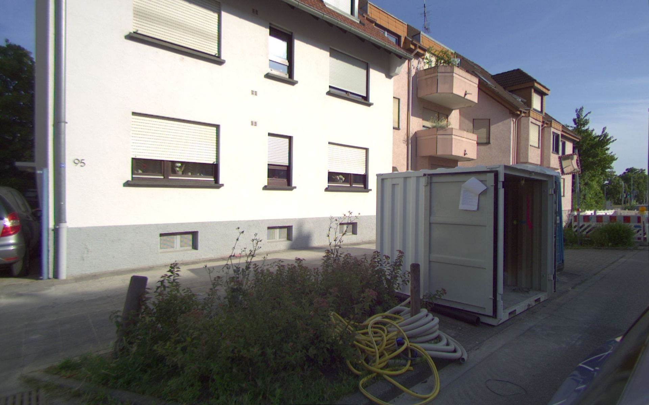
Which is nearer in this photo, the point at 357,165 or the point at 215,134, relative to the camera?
the point at 215,134

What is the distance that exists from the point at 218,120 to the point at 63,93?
9.26 feet

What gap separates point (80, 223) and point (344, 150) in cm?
690

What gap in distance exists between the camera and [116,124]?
6354 mm

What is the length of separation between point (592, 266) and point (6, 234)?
461 inches

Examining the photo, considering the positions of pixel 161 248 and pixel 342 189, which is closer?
pixel 161 248

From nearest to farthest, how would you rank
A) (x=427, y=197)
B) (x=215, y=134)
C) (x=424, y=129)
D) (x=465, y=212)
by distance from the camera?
(x=465, y=212), (x=427, y=197), (x=215, y=134), (x=424, y=129)

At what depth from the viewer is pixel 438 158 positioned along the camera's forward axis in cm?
1651

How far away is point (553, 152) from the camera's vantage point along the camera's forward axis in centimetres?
2179

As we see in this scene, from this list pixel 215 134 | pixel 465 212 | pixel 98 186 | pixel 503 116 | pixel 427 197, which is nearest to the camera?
pixel 465 212

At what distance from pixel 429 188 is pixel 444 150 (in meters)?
11.6

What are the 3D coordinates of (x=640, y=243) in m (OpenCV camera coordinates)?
(11.01, 1.49, 11.55)

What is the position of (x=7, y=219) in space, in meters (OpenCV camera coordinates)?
(-5.19, 0.33, 5.57)

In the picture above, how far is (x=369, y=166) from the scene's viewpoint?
1105 centimetres

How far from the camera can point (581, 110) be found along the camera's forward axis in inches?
1238

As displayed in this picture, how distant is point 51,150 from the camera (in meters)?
5.73

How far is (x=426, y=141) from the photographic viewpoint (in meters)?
15.7

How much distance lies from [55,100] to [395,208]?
19.7ft

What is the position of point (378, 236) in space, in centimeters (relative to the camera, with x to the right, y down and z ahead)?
(93, 59, 538)

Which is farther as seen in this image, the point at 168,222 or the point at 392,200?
the point at 168,222

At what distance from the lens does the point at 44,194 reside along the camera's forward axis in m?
5.63

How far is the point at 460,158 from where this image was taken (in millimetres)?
17867

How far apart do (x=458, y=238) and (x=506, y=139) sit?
17148 mm
